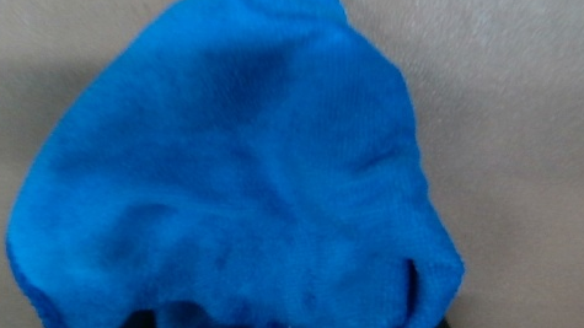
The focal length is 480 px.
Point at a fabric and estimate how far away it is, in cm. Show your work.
Location: (230, 186)
Edges: (29, 299), (423, 175)
Size in the image = sqrt((423 - 29)^2 + (299 - 175)^2) = 413 px
True size: about 11.4 cm
Depth = focal length * true size / size in the image = 480 * 11.4 / 413 = 13.2 cm
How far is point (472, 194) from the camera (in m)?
0.144
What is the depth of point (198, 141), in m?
0.127
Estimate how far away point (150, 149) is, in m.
0.127
